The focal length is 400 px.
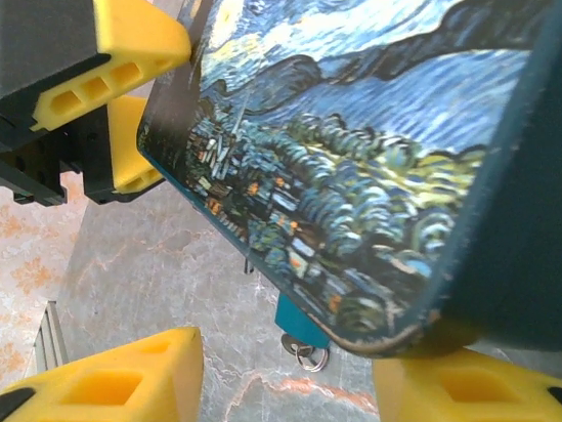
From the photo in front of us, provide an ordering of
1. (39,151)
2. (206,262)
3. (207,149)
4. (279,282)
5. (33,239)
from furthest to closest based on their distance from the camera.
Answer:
1. (33,239)
2. (206,262)
3. (39,151)
4. (207,149)
5. (279,282)

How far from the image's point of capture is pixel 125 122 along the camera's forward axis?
0.217m

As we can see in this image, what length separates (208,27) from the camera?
145 mm

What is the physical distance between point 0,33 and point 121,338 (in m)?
0.286

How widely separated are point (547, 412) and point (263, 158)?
7.0cm

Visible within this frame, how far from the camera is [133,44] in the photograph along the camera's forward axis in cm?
13.4

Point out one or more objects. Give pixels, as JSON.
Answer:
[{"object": "small silver key", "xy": [294, 342]}, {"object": "padlock", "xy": [297, 312]}]

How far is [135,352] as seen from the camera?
0.258 ft

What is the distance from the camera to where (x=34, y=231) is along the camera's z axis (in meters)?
0.620

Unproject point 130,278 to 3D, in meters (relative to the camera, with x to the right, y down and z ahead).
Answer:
(-0.138, 0.061, 0.372)

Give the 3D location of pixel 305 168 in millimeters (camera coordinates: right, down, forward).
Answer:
(5, -9, 81)

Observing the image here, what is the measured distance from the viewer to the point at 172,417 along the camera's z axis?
0.074 meters

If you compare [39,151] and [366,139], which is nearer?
[366,139]

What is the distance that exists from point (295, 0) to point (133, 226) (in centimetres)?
34.3

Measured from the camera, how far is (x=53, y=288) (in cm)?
65.2

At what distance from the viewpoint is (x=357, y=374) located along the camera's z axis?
0.150 meters

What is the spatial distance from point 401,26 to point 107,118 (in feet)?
0.621

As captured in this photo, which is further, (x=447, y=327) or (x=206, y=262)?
(x=206, y=262)
